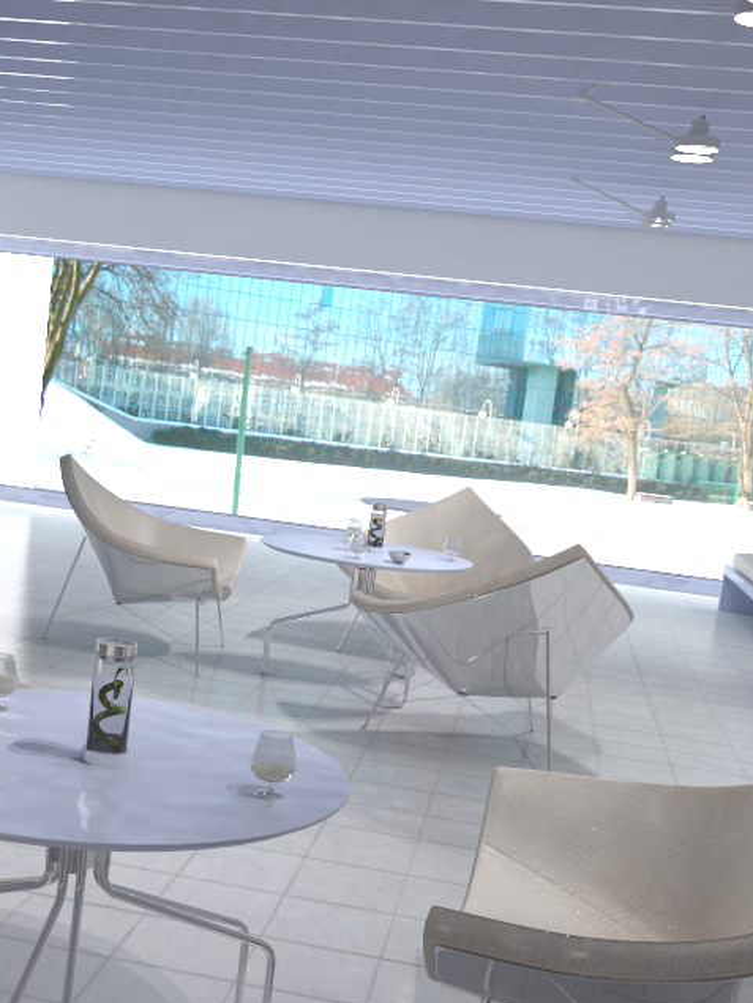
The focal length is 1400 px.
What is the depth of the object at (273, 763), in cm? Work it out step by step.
Edge pixels: (273, 730), (273, 798)
Real span: about 10.0 cm
Span in the image = 798 - 730 = 68 px
Depth = focal length * real span / span in the image = 1400 * 10.0 / 68 = 205.9 cm
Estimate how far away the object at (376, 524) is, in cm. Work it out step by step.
Edge pixels: (379, 501), (374, 548)
Real span: about 18.3 cm
Span in the image = sqrt((379 - 374)^2 + (548 - 501)^2) = 47 px
Depth = focal length * real span / span in the image = 1400 * 18.3 / 47 = 545.1 cm
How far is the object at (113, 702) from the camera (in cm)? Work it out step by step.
Edge pixels: (116, 638), (104, 765)
Real span: about 19.3 cm
Span in the image = sqrt((116 - 104)^2 + (765 - 638)^2) = 128 px
Depth = focal length * real span / span in the image = 1400 * 19.3 / 128 = 211.1 cm
